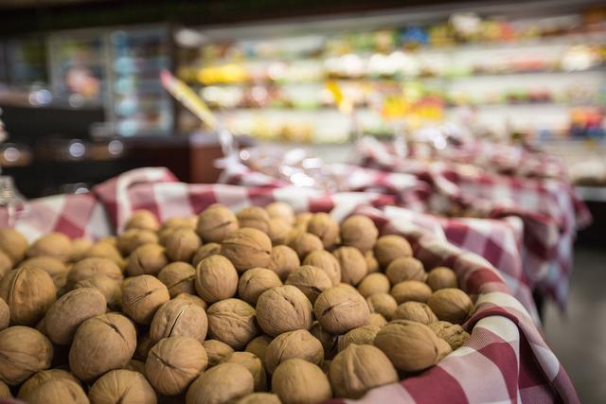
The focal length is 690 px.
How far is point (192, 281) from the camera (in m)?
0.434
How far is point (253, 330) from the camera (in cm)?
39.8
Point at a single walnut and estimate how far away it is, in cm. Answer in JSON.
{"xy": [101, 345], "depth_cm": 35.3}
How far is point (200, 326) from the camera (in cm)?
38.2
